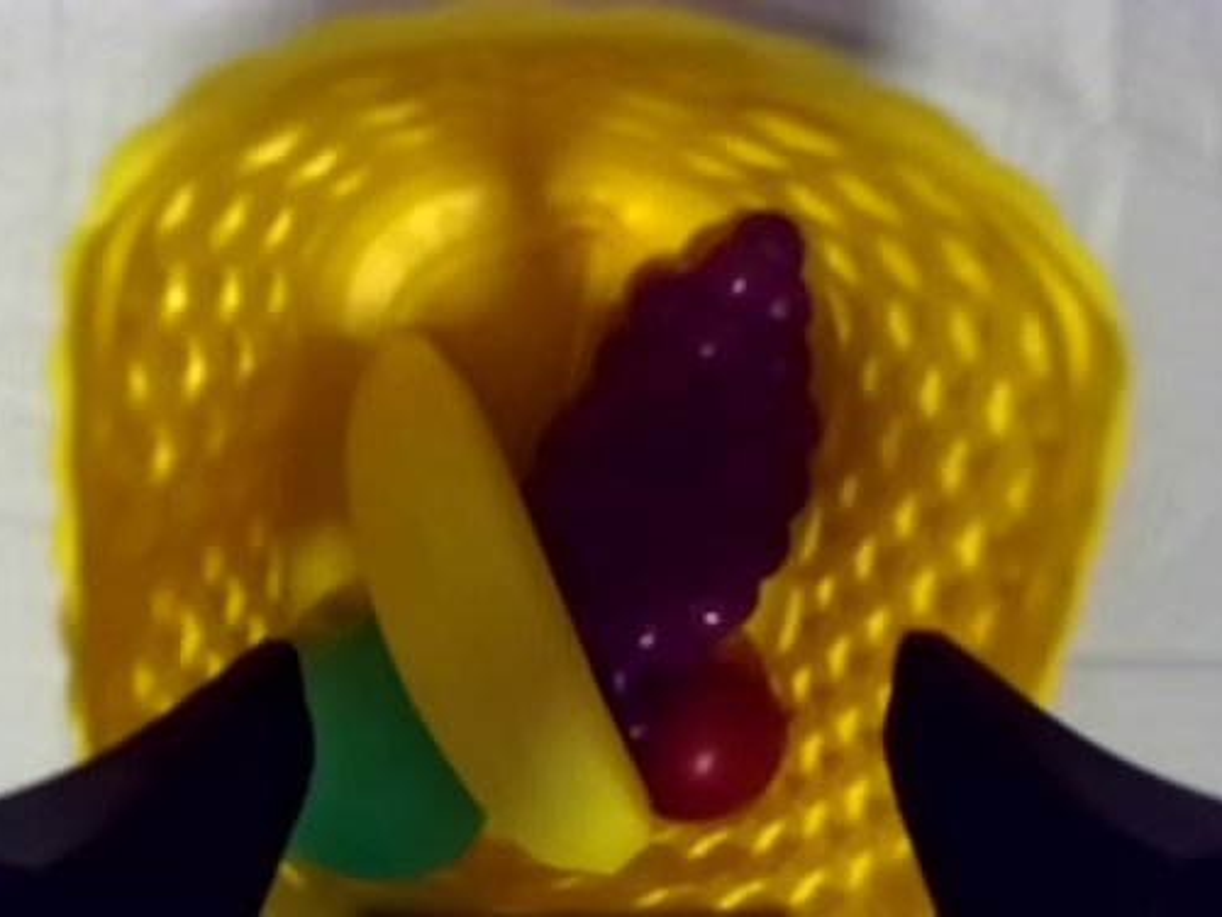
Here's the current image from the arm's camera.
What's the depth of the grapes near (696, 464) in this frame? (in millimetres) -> 205 millimetres or so.
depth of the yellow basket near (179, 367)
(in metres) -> The depth is 0.153 metres.
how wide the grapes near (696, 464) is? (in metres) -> Just about 0.055 metres.
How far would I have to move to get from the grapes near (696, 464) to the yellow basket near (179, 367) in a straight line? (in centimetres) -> About 10.8 centimetres, straight-line.
